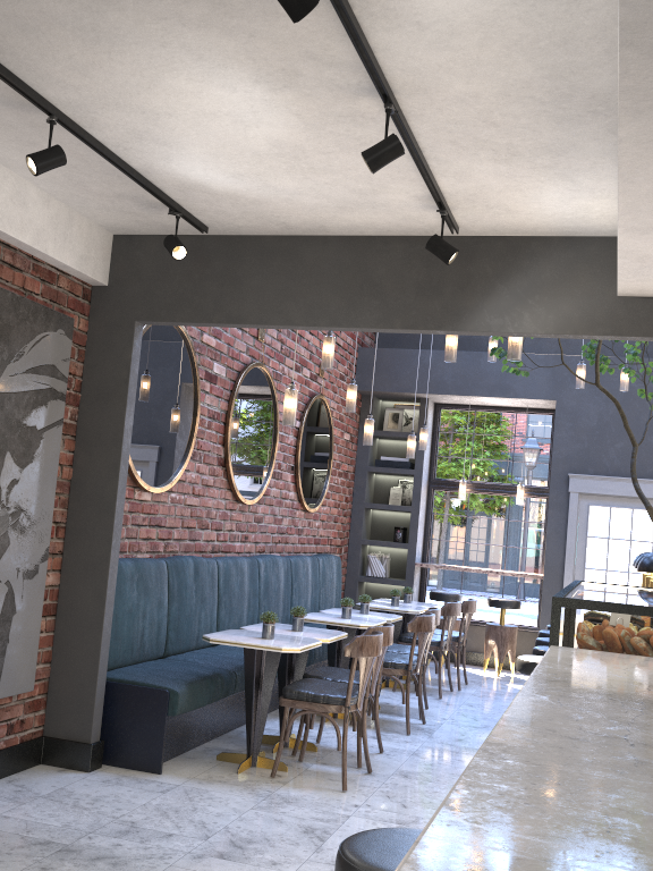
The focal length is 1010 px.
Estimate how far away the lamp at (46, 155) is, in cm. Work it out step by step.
Opposite edges: (49, 117), (63, 166)
Actual size ≈ 19.9 cm
Apparent size = √((63 - 49)² + (166 - 117)²) = 51 px
Depth = focal length × actual size / apparent size = 1010 × 19.9 / 51 = 394.1 cm
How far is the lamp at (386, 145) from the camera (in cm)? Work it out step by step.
Opposite edges: (391, 103), (363, 160)
Actual size ≈ 22.5 cm
Apparent size = √((391 - 363)² + (160 - 103)²) = 64 px
Depth = focal length × actual size / apparent size = 1010 × 22.5 / 64 = 355.1 cm
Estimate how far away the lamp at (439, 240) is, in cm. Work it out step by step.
Opposite edges: (445, 213), (428, 251)
Actual size ≈ 19.5 cm
Apparent size = √((445 - 428)² + (251 - 213)²) = 42 px
Depth = focal length × actual size / apparent size = 1010 × 19.5 / 42 = 468.9 cm
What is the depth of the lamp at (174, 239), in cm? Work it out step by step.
Opposite edges: (173, 215), (182, 259)
Actual size ≈ 22.9 cm
Apparent size = √((182 - 173)² + (259 - 215)²) = 45 px
Depth = focal length × actual size / apparent size = 1010 × 22.9 / 45 = 514.0 cm
